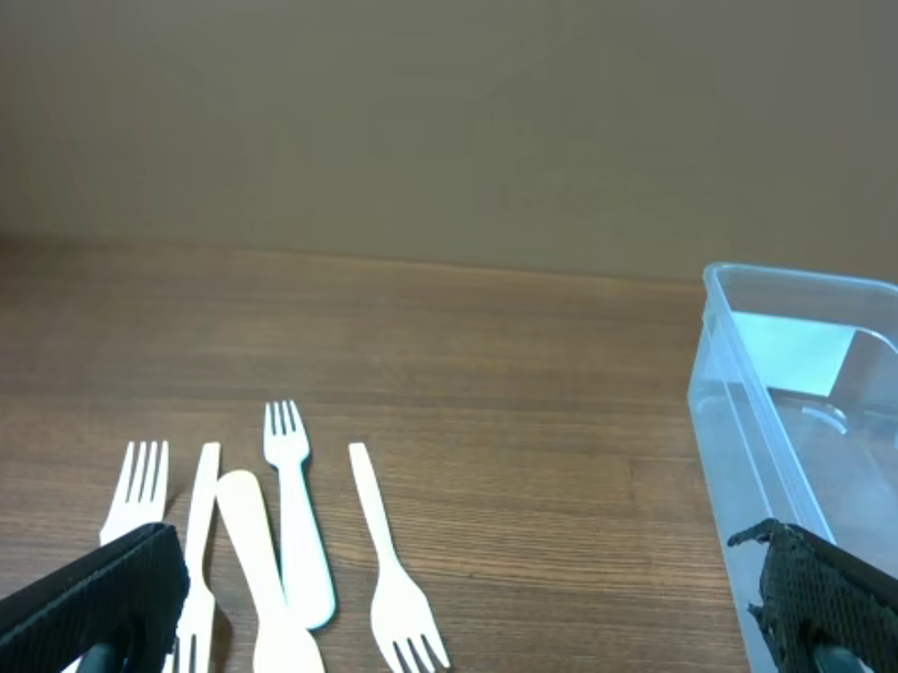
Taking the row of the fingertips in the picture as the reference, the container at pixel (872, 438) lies above it.
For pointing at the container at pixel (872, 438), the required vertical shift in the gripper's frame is down.
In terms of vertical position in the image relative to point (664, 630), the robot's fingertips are further up.
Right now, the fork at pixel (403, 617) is 8 inches from the gripper tips.
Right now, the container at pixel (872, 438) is 16 inches from the gripper tips.
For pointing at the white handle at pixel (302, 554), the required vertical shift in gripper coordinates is down.
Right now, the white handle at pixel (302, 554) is 9 inches from the gripper tips.
